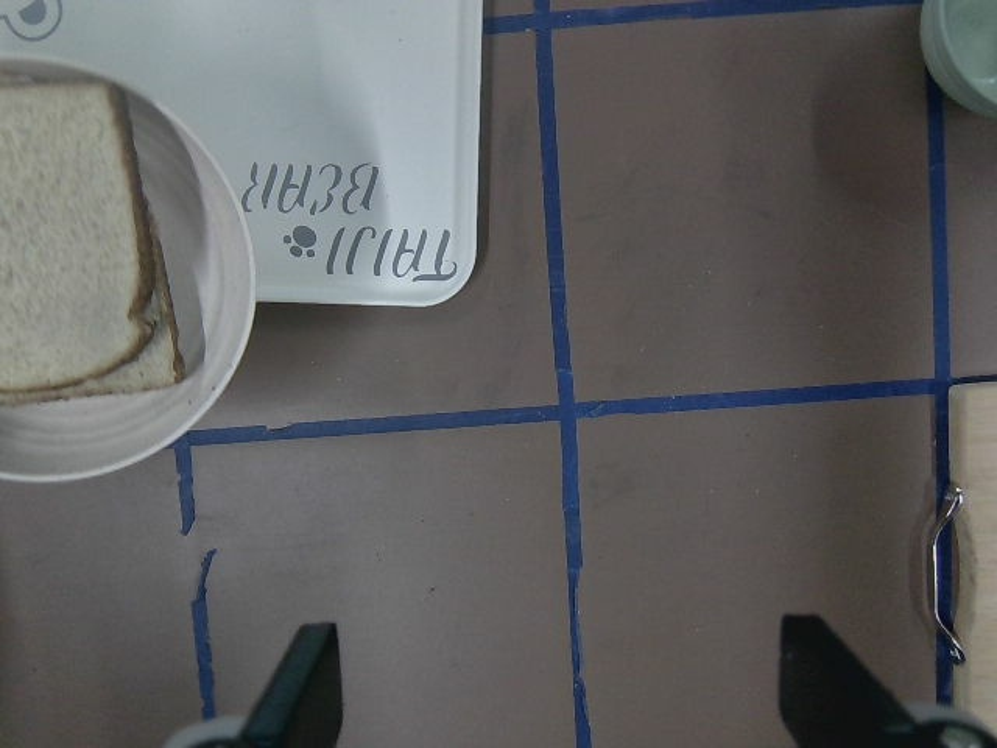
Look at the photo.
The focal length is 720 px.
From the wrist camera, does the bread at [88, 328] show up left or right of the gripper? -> Left
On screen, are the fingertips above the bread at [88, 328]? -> No
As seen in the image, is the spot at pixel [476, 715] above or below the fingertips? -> Below
